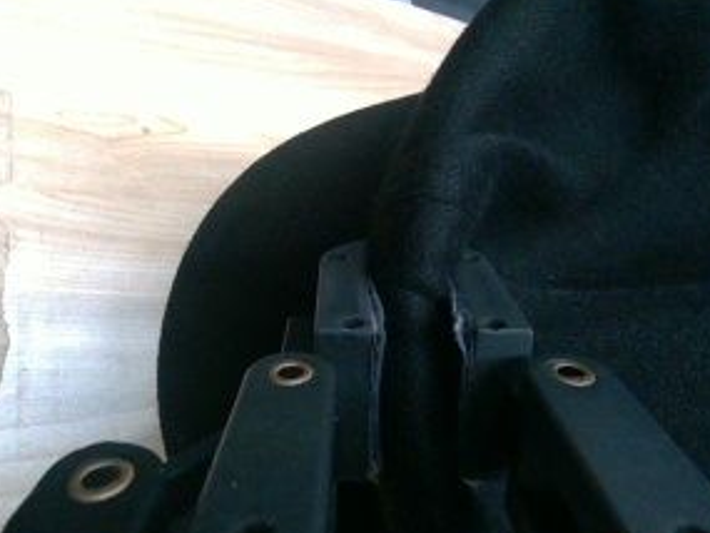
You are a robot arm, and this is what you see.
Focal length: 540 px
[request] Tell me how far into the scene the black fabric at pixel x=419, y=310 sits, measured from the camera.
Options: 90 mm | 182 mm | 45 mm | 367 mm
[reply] 90 mm
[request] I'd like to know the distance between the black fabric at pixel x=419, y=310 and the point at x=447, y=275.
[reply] 9 mm.
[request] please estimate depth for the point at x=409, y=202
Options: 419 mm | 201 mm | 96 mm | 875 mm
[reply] 96 mm
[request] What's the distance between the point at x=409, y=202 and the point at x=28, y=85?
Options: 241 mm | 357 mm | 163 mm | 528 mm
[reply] 241 mm
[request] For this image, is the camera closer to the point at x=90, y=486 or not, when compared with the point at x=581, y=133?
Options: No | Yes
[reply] Yes
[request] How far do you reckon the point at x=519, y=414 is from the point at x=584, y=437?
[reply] 15 mm.
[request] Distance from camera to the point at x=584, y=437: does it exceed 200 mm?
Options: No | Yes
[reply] No
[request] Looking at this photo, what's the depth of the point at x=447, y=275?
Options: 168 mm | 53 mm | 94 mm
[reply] 94 mm
